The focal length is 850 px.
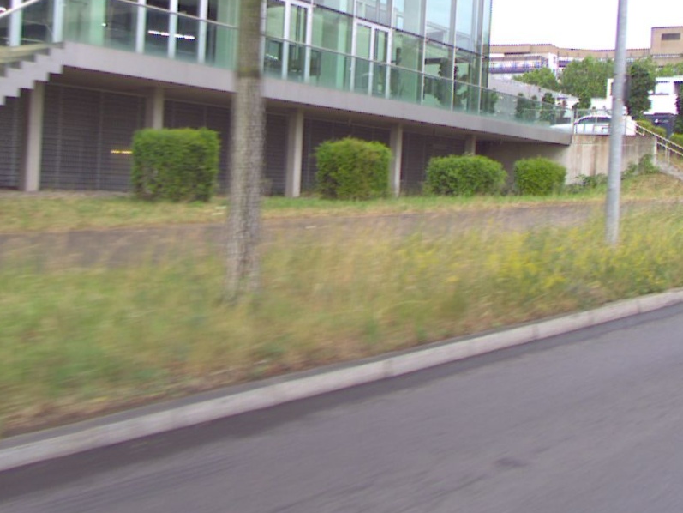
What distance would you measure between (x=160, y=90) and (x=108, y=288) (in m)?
13.4

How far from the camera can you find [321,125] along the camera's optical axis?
2827 cm

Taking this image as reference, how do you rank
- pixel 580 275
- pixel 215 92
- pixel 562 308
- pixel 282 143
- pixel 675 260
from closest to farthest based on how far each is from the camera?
pixel 562 308
pixel 580 275
pixel 675 260
pixel 215 92
pixel 282 143

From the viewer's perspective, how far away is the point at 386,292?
7.75 metres

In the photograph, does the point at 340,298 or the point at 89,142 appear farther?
the point at 89,142

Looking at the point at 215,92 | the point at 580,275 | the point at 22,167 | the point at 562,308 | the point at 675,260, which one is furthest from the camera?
the point at 215,92

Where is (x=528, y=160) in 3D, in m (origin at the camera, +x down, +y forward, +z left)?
(-3.28, 30.60, -6.45)

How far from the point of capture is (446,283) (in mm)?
7953

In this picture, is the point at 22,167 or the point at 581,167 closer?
the point at 22,167

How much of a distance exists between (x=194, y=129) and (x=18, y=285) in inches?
662

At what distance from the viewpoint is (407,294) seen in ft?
26.3

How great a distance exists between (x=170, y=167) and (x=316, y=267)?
7876 mm

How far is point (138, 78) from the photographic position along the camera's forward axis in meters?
18.0

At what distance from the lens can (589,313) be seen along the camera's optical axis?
8.78m

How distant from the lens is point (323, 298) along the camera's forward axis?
26.7 feet

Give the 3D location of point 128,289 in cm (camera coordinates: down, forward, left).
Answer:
(29, 756, 191)

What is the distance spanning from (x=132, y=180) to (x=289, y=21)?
12115 millimetres

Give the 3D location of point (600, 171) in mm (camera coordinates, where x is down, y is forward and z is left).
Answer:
(-3374, 35574, -10313)

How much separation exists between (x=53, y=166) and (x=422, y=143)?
17.4 metres

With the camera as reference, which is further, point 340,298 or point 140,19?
point 140,19

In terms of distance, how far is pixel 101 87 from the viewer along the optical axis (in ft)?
67.0

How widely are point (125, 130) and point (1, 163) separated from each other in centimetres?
378

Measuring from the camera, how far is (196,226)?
8.97 meters
